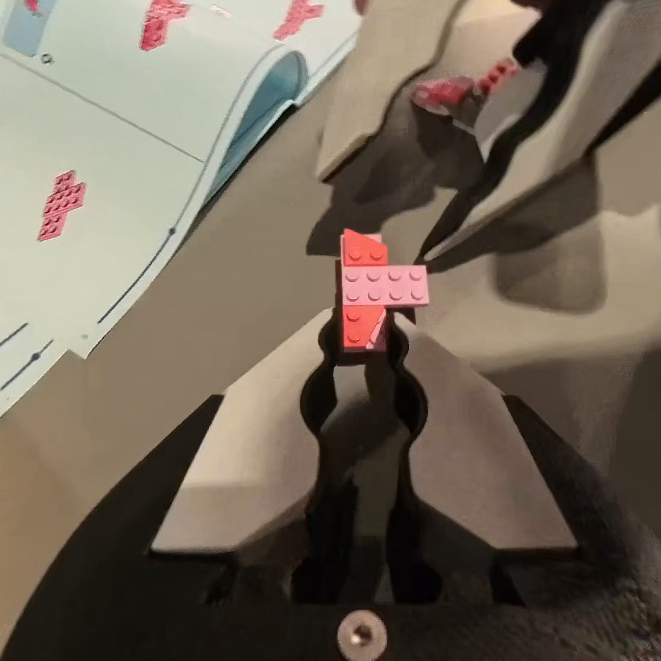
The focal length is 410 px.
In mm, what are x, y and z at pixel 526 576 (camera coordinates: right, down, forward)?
(29, 37, 56)

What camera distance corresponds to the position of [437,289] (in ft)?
0.562

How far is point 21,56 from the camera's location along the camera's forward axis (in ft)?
0.687

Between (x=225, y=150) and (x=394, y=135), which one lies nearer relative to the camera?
(x=225, y=150)

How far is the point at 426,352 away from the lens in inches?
4.29

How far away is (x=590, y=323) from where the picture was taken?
0.159 m

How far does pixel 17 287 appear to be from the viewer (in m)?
0.186

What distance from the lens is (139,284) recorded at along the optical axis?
18.2cm

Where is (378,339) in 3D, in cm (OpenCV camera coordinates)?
(1.8, 0.4, 14.6)

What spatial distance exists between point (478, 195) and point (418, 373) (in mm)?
81

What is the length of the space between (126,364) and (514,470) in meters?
0.149

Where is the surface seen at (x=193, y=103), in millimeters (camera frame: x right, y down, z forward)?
(-56, -95, 188)

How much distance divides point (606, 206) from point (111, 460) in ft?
0.762

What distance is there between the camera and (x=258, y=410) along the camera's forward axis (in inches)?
3.62

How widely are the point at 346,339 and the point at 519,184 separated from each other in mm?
81

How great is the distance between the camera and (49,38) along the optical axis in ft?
0.673

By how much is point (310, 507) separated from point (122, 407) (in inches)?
4.69

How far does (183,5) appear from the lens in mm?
200

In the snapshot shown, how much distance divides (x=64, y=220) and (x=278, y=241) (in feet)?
0.312
